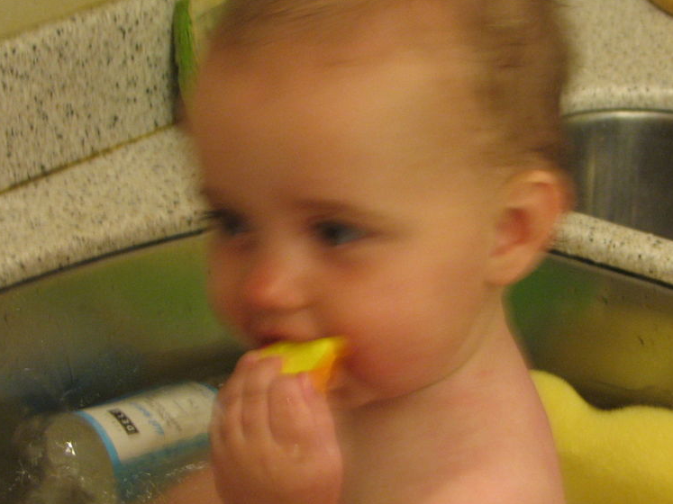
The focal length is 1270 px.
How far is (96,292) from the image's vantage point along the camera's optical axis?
93 cm

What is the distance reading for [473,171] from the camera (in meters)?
0.62

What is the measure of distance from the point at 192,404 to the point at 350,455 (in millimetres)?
222

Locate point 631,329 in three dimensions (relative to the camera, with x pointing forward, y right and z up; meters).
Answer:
(0.92, 0.22, -0.06)

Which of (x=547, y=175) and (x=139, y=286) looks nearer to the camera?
(x=547, y=175)

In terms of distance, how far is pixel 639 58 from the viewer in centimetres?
119

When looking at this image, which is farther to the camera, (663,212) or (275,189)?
(663,212)

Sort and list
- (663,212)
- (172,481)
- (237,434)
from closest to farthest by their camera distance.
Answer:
1. (237,434)
2. (172,481)
3. (663,212)

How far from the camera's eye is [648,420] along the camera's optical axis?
911mm

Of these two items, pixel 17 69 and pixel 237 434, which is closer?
pixel 237 434

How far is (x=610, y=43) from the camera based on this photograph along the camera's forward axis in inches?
48.1

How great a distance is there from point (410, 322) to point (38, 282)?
0.38m

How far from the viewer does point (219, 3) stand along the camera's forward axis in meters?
1.03

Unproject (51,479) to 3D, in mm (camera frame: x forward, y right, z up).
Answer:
(869, -194, -155)

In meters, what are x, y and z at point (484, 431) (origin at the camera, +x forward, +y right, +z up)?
(0.70, 0.08, -0.10)

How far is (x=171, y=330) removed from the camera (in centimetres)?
97

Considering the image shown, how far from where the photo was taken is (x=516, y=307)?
98 centimetres

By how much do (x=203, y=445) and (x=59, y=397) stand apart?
0.11 metres

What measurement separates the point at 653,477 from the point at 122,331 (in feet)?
1.32

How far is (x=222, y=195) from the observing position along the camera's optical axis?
1.99 feet

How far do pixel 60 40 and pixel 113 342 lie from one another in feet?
0.77

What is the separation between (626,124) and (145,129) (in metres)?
0.43

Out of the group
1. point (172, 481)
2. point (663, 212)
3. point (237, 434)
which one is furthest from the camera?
point (663, 212)
